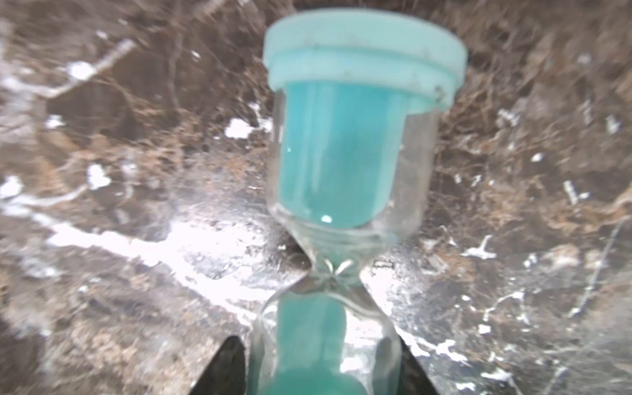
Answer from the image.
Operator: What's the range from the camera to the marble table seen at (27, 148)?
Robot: 12.1 cm
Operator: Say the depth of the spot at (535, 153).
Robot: 11.9 cm
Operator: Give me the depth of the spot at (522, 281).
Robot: 13.4 cm
